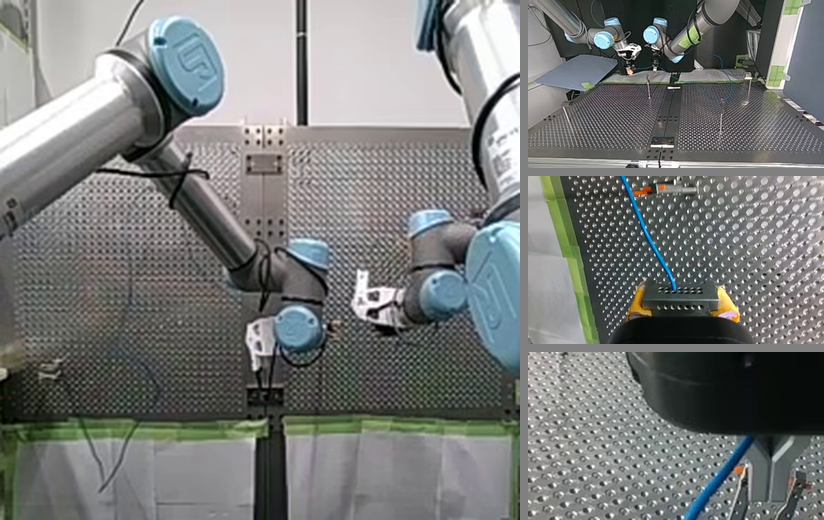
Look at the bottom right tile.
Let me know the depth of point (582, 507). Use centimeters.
41.2 cm.

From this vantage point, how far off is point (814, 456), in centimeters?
54.8 cm.

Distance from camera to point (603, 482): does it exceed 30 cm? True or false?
True.

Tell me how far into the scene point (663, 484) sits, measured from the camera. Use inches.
17.9 in.

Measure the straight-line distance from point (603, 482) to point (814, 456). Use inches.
10.3 in.

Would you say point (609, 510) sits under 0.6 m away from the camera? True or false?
True.

